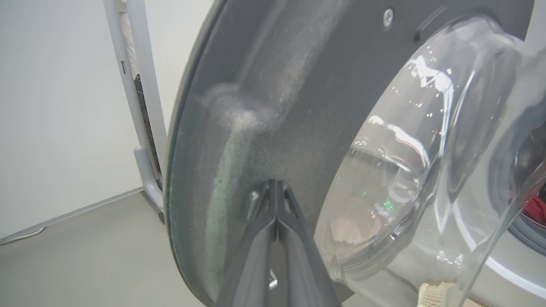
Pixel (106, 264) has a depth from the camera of 20 inches.
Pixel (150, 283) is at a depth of 19 inches.
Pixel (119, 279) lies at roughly 19 inches from the camera.
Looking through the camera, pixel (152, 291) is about 18 inches away.
